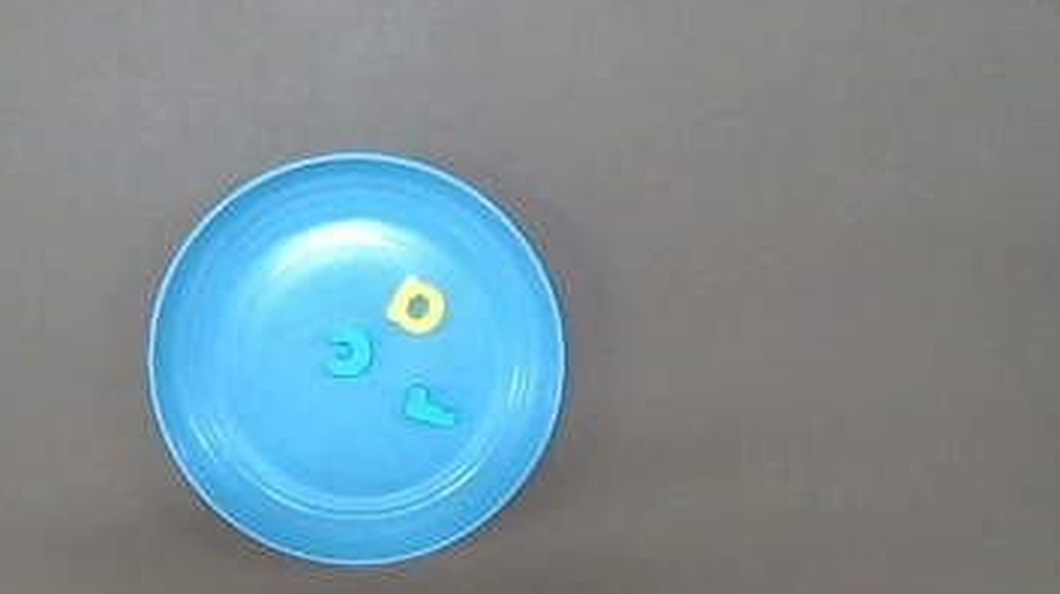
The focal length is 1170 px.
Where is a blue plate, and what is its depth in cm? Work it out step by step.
Position in the image: (352, 328)
Endpoints: (151, 358), (563, 358)
Size in pixels = 563 - 151 = 412 px
Actual size ≈ 19.6 cm
Depth = focal length × actual size / size in pixels = 1170 × 19.6 / 412 = 55.7 cm
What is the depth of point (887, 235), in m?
0.573
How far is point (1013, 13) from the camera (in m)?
0.559
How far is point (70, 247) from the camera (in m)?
0.568
